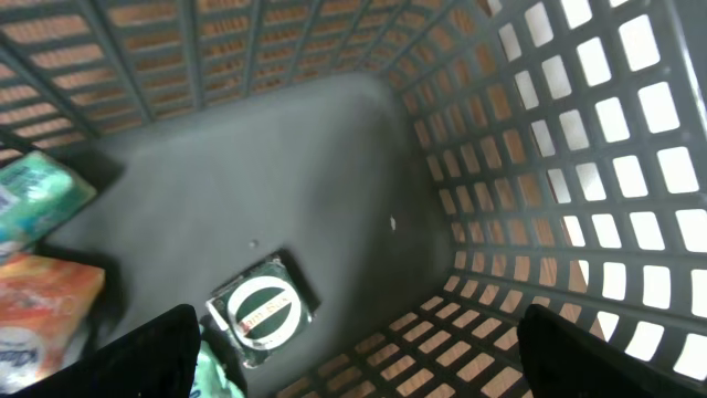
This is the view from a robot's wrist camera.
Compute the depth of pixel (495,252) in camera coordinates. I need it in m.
0.320 m
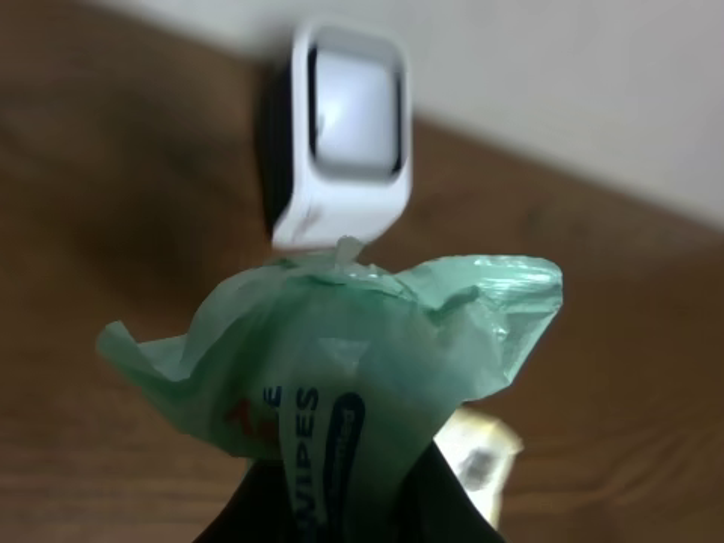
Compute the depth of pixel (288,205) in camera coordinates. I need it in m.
0.287 m
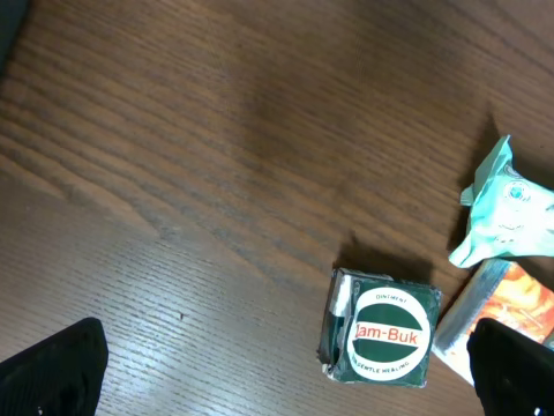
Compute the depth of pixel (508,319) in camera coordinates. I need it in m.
0.218 m
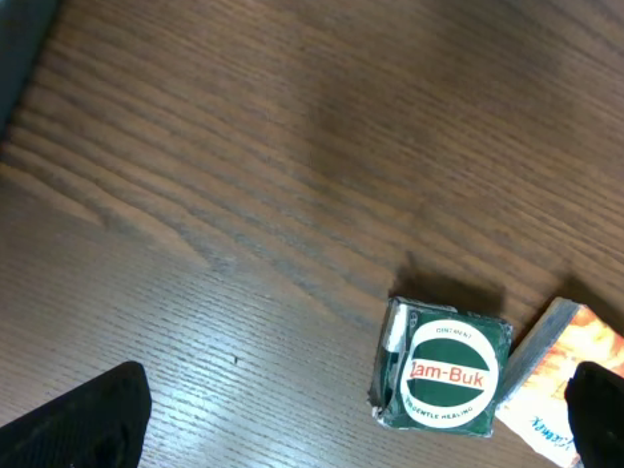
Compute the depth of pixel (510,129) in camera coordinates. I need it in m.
0.233 m
